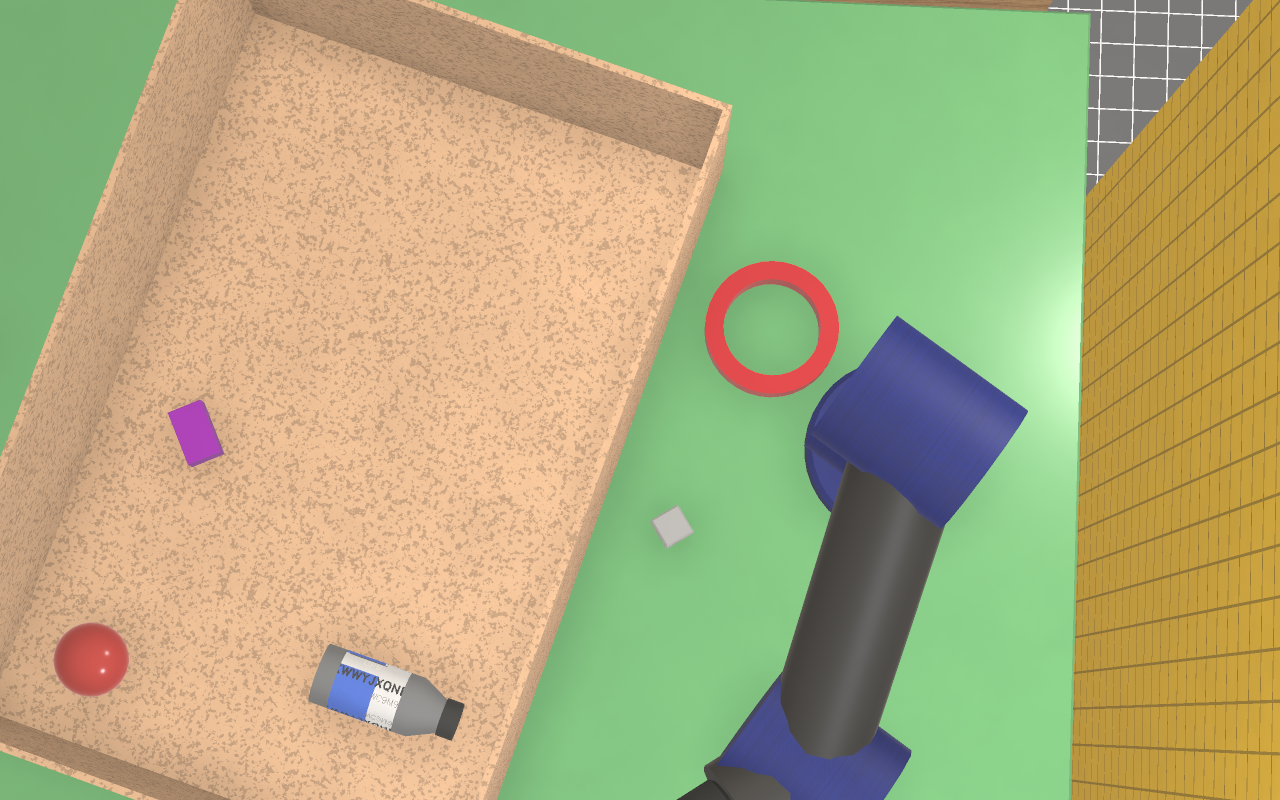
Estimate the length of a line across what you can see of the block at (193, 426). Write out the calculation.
Actual span: about 4.6 cm
Opposite edges: (185, 405), (206, 460)
Span in pixels = sqrt((206 - 185)^2 + (460 - 405)^2) = 59 px
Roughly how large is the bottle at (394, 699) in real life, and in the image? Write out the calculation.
Actual span: about 11.5 cm
Opposite edges: (316, 671), (458, 722)
Span in pixels = sqrt((458 - 316)^2 + (722 - 671)^2) = 151 px
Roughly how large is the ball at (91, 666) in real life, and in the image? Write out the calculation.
Actual span: about 5.6 cm
Opposite edges: (91, 622), (91, 696)
Span in pixels = 696 - 622 = 74 px
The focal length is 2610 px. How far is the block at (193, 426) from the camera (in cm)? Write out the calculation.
Distance from the camera = focal length * actual span / span in pixels = 2610 * 4.6 / 59 = 203.5 cm
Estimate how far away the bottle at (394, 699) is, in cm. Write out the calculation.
Distance from the camera = focal length * actual span / span in pixels = 2610 * 11.5 / 151 = 198.8 cm
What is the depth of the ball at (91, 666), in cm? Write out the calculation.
Distance from the camera = focal length * actual span / span in pixels = 2610 * 5.6 / 74 = 197.5 cm
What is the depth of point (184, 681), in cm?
202.7
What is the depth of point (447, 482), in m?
2.05
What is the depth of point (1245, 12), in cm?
210.2
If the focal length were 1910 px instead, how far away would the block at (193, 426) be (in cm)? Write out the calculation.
Distance from the camera = focal length * actual span / span in pixels = 1910 * 4.6 / 59 = 148.9 cm
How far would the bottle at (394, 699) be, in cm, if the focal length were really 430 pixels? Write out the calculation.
Distance from the camera = focal length * actual span / span in pixels = 430 * 11.5 / 151 = 32.7 cm
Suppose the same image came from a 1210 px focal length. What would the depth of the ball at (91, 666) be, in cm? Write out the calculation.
Distance from the camera = focal length * actual span / span in pixels = 1210 * 5.6 / 74 = 91.6 cm
